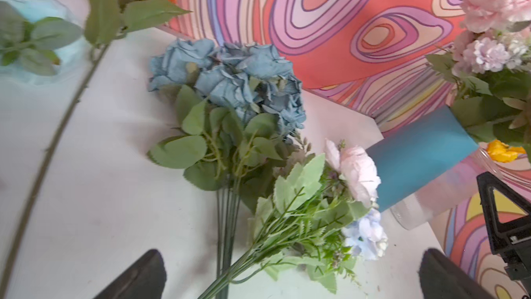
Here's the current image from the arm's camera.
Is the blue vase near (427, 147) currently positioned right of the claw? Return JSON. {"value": true}
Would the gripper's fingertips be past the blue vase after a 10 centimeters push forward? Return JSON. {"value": false}
